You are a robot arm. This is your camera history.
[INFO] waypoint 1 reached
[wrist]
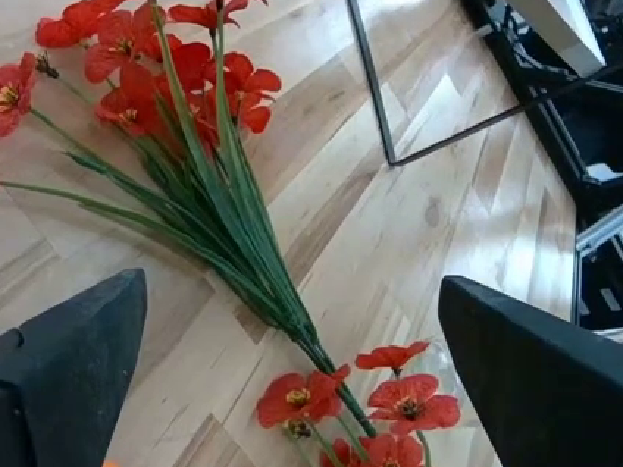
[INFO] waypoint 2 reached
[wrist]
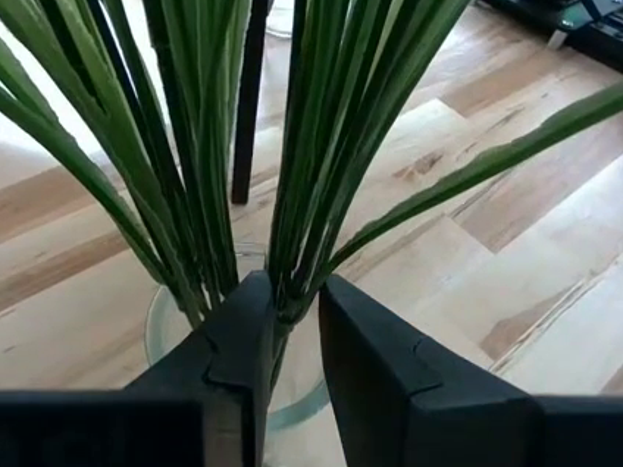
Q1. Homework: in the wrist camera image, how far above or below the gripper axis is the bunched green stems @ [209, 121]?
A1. up: 4.0 centimeters

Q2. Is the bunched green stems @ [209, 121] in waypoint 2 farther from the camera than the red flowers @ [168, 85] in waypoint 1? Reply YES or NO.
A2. NO

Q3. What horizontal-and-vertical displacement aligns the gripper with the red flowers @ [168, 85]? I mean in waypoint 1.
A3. left: 4.6 centimeters, then up: 3.8 centimeters

